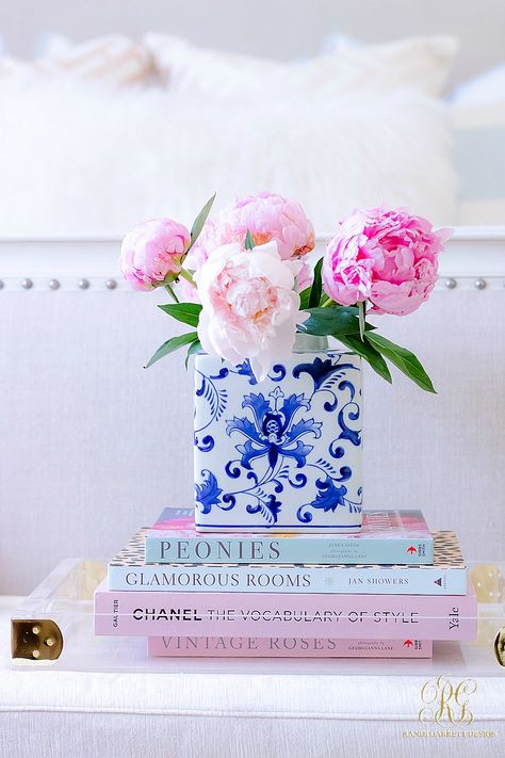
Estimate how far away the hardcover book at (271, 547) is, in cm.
149.8
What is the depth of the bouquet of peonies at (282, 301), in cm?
147.1
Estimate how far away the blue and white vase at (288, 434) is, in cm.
153.5
